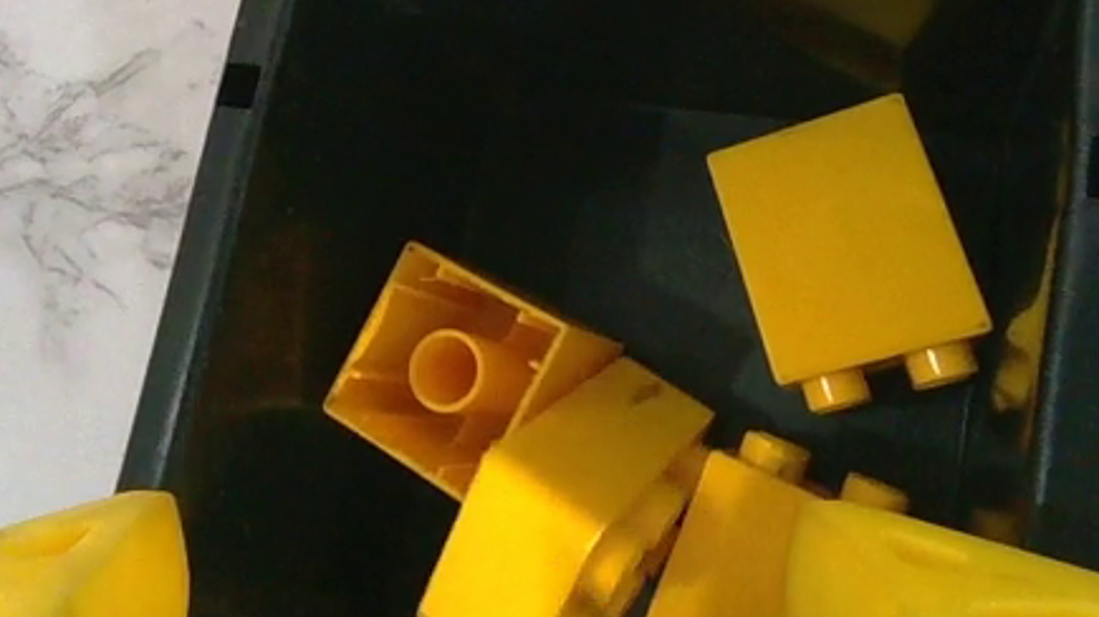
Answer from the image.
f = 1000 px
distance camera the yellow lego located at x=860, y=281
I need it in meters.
0.148
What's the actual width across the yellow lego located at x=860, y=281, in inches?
1.2
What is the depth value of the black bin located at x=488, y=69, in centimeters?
19.5
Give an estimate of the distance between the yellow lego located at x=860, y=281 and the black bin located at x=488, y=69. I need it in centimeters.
8.1
